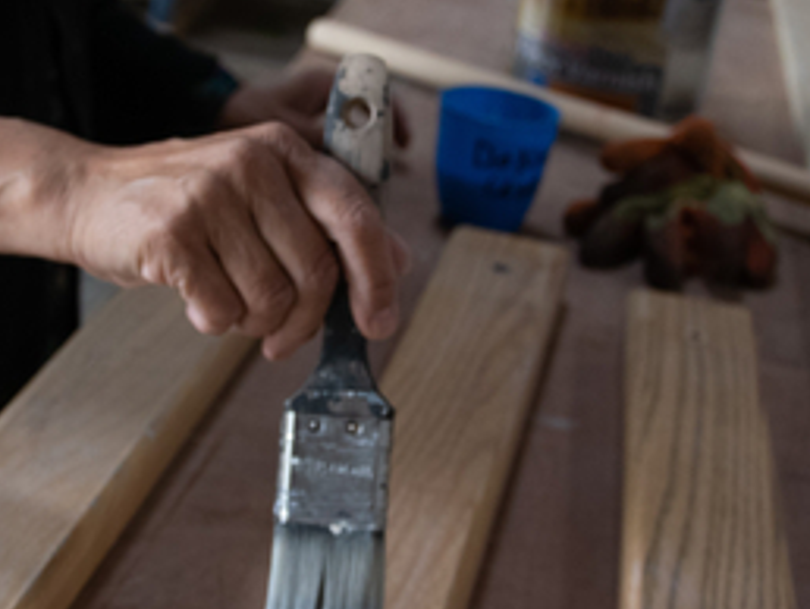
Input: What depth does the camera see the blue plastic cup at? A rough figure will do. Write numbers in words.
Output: thirty-nine inches
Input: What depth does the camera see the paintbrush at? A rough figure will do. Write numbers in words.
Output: twenty-eight inches
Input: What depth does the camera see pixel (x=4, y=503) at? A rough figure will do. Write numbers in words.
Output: thirty inches
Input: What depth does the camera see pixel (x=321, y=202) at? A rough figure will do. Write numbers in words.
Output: twenty-eight inches
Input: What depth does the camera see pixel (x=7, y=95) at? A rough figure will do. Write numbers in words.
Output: thirty-six inches
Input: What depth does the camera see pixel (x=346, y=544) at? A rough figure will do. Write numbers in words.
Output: twenty-eight inches
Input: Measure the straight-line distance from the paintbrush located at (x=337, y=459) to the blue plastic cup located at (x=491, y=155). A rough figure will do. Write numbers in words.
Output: thirteen inches
